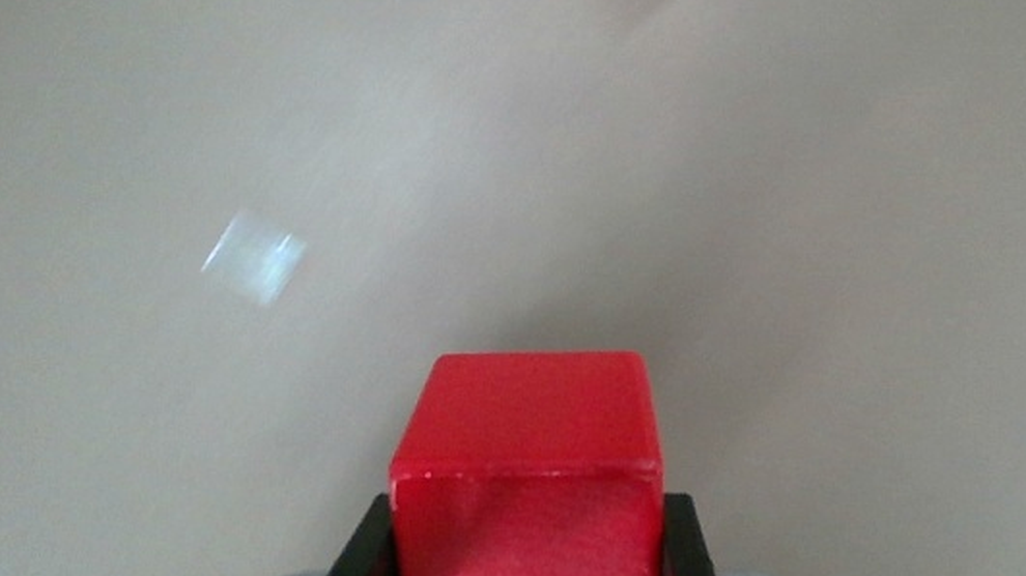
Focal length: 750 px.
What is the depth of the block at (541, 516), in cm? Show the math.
Actual size ≈ 4.8 cm
Edges: (393, 519), (662, 514)
Apparent size = √((662 - 393)² + (519 - 514)²) = 269 px
Distance from the camera = focal length · actual size / apparent size = 750 · 4.8 / 269 = 13.4 cm
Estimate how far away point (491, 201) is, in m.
0.308
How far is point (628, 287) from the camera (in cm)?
31.8
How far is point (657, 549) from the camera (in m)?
0.135
